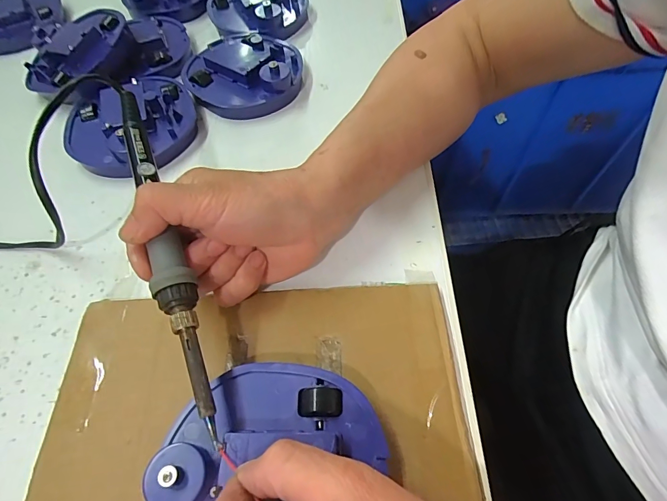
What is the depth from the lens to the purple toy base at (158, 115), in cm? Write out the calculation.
Opposite edges: (64, 130), (198, 130)
Real span parallel to the image plane ≈ 11.4 cm
Apparent span = 198 − 64 = 134 px
Focal length ≈ 380 px
Distance = focal length × real span ÷ apparent span = 380 × 11.4 ÷ 134 = 32.3 cm
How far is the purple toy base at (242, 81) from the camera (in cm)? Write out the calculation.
Opposite edges: (181, 74), (303, 74)
Real span parallel to the image plane ≈ 11.5 cm
Apparent span = 303 − 181 = 122 px
Distance = focal length × real span ÷ apparent span = 380 × 11.5 ÷ 122 = 35.8 cm
